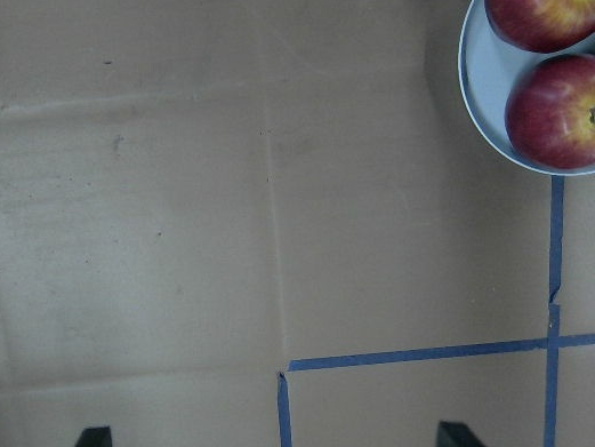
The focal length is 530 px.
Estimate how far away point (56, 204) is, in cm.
44.0
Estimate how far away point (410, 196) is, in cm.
43.4
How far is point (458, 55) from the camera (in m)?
0.39
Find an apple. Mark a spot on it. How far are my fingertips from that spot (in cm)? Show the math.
Where the fingertips would meet: at (271, 438), depth ≈ 16.0 cm
Apple: at (551, 105), depth ≈ 35.4 cm
Ahead = object depth - fingertip depth = 35.4 - 16.0 = 19.4 cm
Right of the fingertips ≈ 20.2 cm
Down from the fingertips ≈ -15.3 cm
Distance = √(ahead² + right² + down²) = √(19.4² + 20.2² + (-15.3)²) = 31.9 cm
